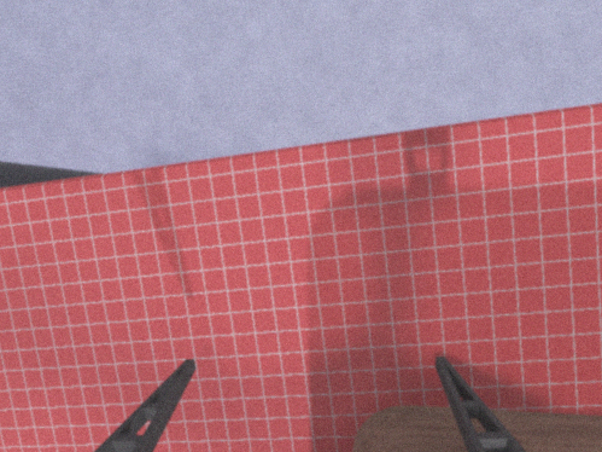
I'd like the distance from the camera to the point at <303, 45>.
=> Maybe 83.7 centimetres.
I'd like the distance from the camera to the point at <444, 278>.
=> Maybe 13.7 centimetres.
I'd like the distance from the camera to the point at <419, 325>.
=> Maybe 14.1 centimetres.
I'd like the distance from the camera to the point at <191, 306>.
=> Maybe 16.2 centimetres.
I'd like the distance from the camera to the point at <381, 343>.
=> Maybe 14.5 centimetres.
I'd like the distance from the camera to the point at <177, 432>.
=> Maybe 16.9 centimetres.
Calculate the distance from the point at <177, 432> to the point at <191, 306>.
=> About 6.6 centimetres.
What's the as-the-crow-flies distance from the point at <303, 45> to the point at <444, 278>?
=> Roughly 84.4 centimetres.
